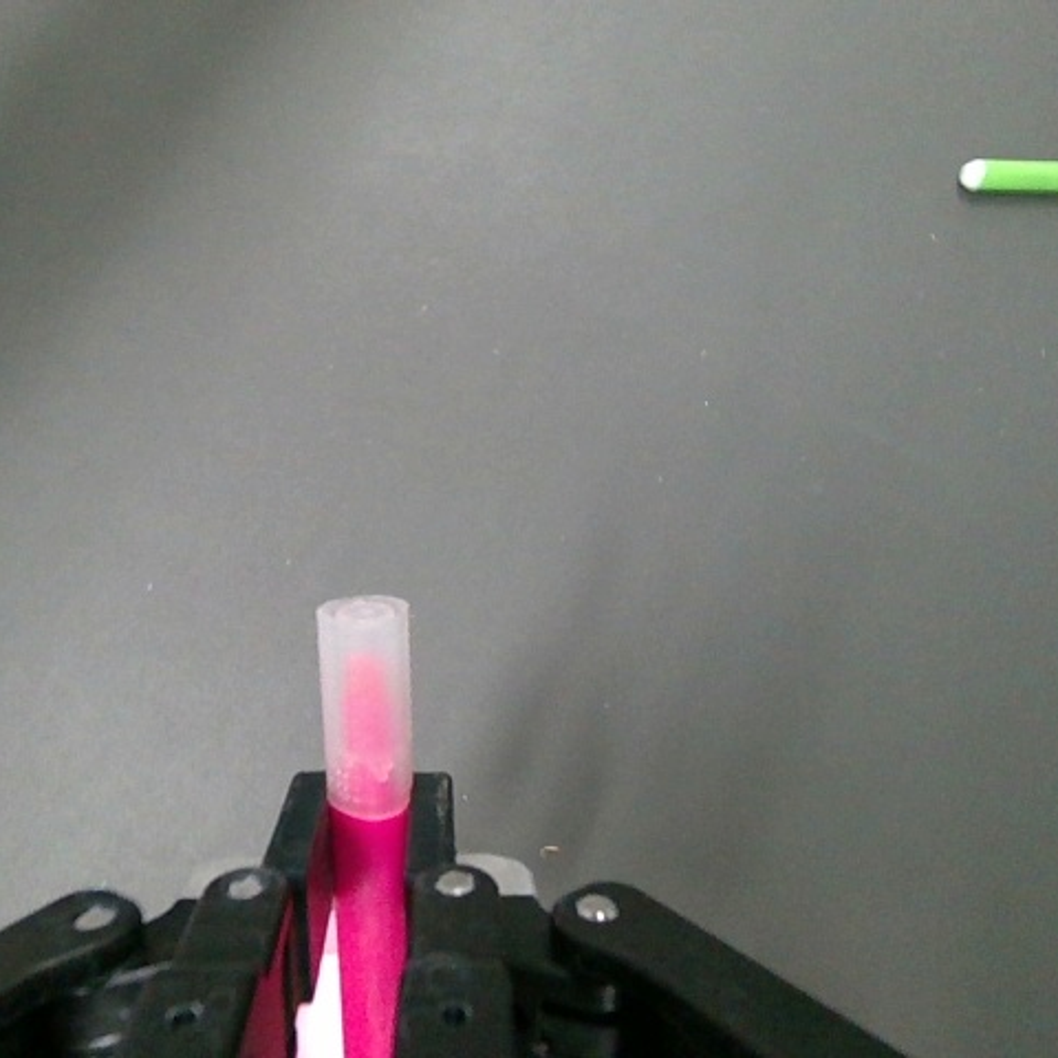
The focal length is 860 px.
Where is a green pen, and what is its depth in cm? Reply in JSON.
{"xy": [986, 175], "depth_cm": 48.0}
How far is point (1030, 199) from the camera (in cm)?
49.1
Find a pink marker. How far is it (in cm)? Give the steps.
Pixel: (364, 649)
Edges: (335, 829), (407, 825)
Span in pixels = sqrt((407 - 335)^2 + (829 - 825)^2) = 72 px
Actual span ≈ 1.2 cm
Depth = focal length * actual span / span in pixels = 860 * 1.2 / 72 = 14.3 cm
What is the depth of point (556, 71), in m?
0.490
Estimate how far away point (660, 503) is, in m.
0.433
